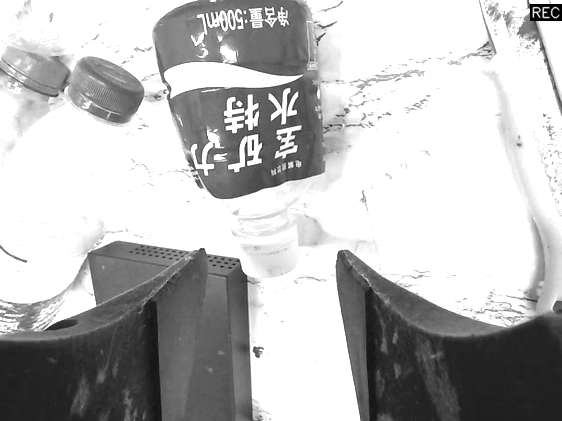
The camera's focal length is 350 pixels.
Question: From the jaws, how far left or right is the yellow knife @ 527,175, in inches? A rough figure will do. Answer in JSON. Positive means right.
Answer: {"right_in": 4}

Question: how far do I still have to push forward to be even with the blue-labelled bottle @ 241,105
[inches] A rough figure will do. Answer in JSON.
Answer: {"estimate_in": 1}

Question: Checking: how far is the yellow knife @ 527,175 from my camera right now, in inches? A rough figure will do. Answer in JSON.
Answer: {"estimate_in": 5}

